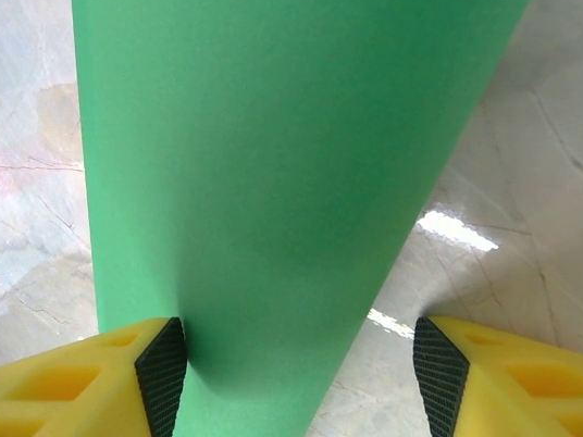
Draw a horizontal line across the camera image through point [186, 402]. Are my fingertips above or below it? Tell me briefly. In the camera image, the fingertips are above point [186, 402].
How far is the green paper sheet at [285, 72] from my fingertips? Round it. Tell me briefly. The distance from the fingertips to the green paper sheet at [285, 72] is 6 cm.
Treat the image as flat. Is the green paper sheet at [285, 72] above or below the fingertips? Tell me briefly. In the image, the green paper sheet at [285, 72] is above the fingertips.
